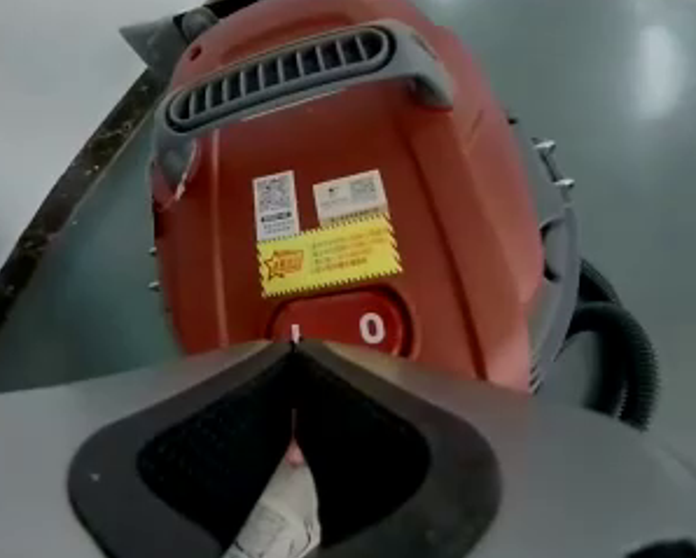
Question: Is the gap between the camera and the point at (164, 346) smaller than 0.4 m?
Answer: Nope

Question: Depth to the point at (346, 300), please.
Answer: ~0.149 m

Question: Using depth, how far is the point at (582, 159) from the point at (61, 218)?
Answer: ~1.140 m

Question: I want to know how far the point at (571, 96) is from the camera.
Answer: ~0.559 m

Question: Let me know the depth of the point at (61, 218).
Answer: ~0.716 m

